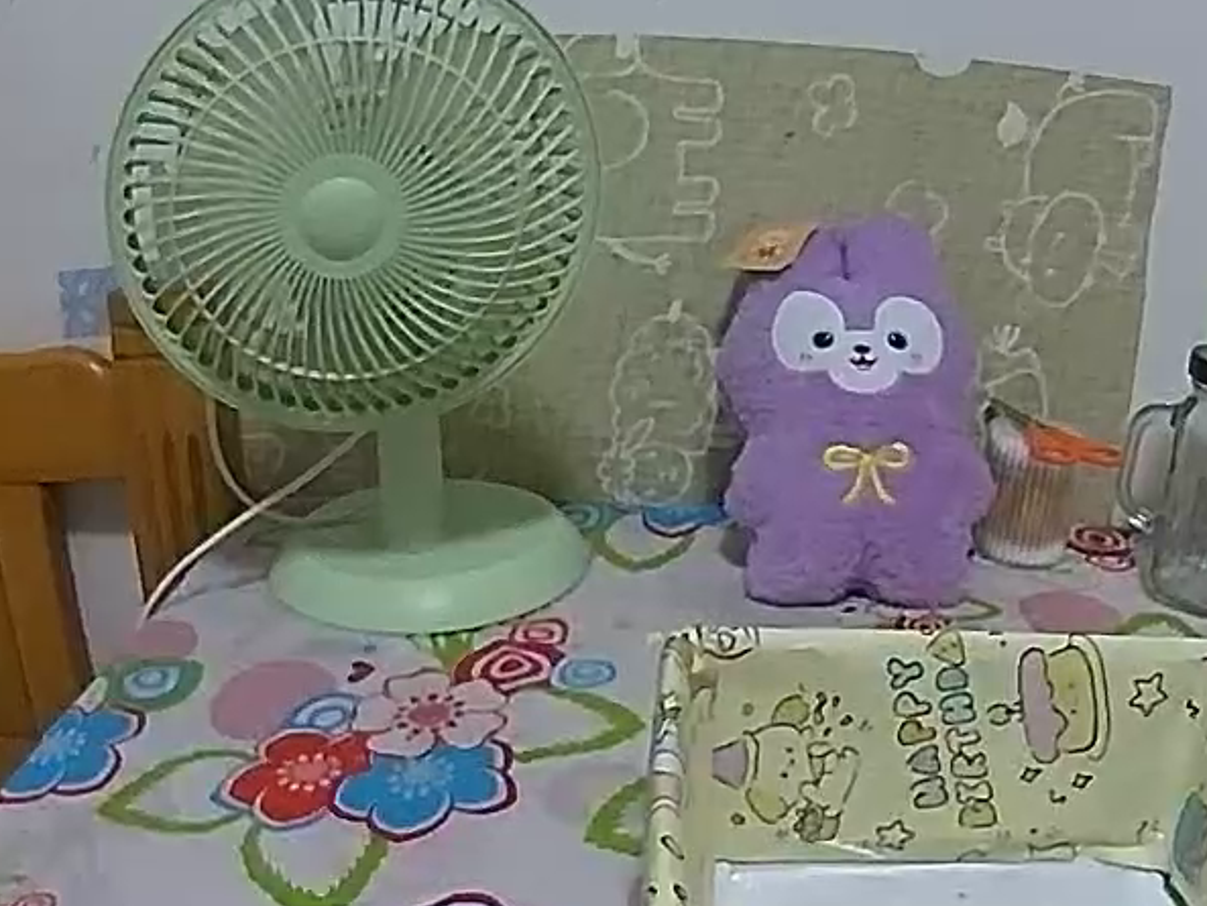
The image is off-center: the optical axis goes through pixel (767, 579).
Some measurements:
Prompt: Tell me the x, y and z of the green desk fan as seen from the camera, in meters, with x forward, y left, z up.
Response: 0.475, 0.175, 0.148

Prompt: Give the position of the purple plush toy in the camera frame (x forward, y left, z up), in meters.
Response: 0.628, -0.030, 0.101

